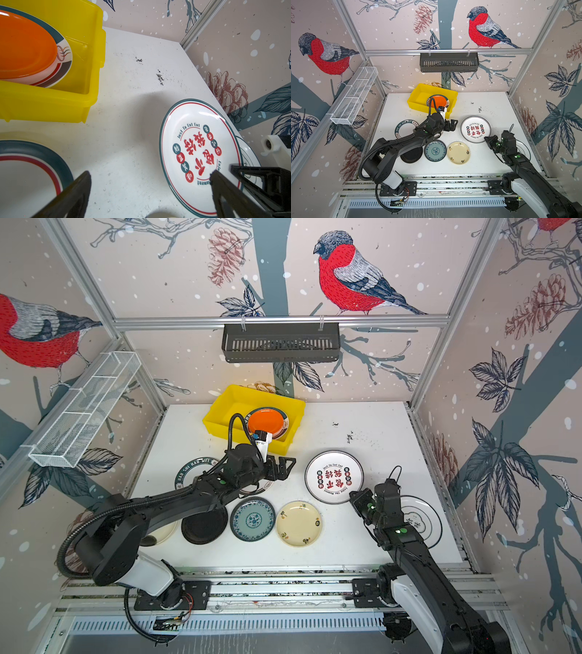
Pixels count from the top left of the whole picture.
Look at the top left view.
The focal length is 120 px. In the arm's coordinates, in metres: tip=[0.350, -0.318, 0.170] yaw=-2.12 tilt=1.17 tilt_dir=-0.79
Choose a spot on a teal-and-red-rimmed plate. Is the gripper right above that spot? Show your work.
Teal-and-red-rimmed plate: pixel (14, 170)
Spot straight below the gripper: (103, 192)
Error right in the image ≈ -0.121 m
Error up in the image ≈ 0.021 m
Image right, in the arm's axes = (cos(yaw), sin(yaw)) = (cos(-2.12), sin(-2.12)) = (-0.522, -0.853)
Image up, in the arm's axes = (-sin(yaw), cos(yaw)) = (0.853, -0.522)
Move = error right · image right + error up · image up = -0.121 · (-0.522, -0.853) + 0.021 · (0.853, -0.522) = (0.081, 0.092) m
Target = tip + move = (0.350, -0.318) + (0.081, 0.092) = (0.431, -0.226) m
Length of the move = √(0.081² + 0.092²) = 0.123 m
Lined up (within 0.02 m)? 0.123 ≥ 0.02, so no
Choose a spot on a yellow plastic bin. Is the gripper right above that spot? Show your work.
Yellow plastic bin: pixel (33, 105)
Spot straight below the gripper: (103, 192)
Error right in the image ≈ -0.123 m
Error up in the image ≈ 0.086 m
Image right, in the arm's axes = (cos(yaw), sin(yaw)) = (cos(-2.12), sin(-2.12)) = (-0.522, -0.853)
Image up, in the arm's axes = (-sin(yaw), cos(yaw)) = (0.853, -0.522)
Move = error right · image right + error up · image up = -0.123 · (-0.522, -0.853) + 0.086 · (0.853, -0.522) = (0.138, 0.060) m
Target = tip + move = (0.350, -0.318) + (0.138, 0.060) = (0.488, -0.258) m
Length of the move = √(0.138² + 0.060²) = 0.150 m
Lined up (within 0.02 m)? 0.150 ≥ 0.02, so no
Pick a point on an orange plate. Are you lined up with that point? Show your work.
Orange plate: pixel (14, 47)
Spot straight below the gripper: (103, 192)
Error right in the image ≈ -0.201 m
Error up in the image ≈ 0.194 m
Image right, in the arm's axes = (cos(yaw), sin(yaw)) = (cos(-2.12), sin(-2.12)) = (-0.522, -0.853)
Image up, in the arm's axes = (-sin(yaw), cos(yaw)) = (0.853, -0.522)
Move = error right · image right + error up · image up = -0.201 · (-0.522, -0.853) + 0.194 · (0.853, -0.522) = (0.270, 0.070) m
Target = tip + move = (0.350, -0.318) + (0.270, 0.070) = (0.620, -0.248) m
Length of the move = √(0.270² + 0.070²) = 0.279 m
Lined up (within 0.02 m)? 0.279 ≥ 0.02, so no
